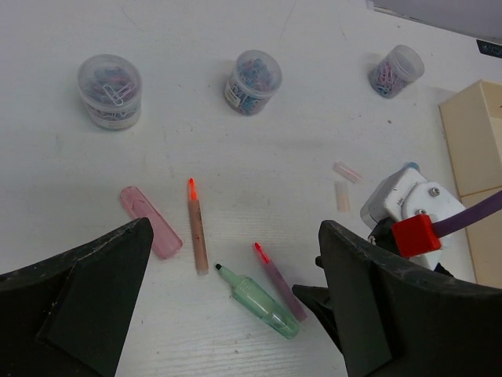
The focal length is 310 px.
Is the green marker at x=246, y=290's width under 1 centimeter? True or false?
false

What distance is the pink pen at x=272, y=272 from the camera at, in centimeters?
roughly 34.9 centimeters

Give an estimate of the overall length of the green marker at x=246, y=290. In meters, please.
roughly 0.116 meters

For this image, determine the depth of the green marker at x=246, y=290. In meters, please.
roughly 0.325 meters

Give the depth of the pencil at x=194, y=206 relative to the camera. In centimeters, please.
roughly 33.8 centimeters

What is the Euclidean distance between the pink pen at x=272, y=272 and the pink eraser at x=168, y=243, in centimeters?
roughly 12.1 centimeters

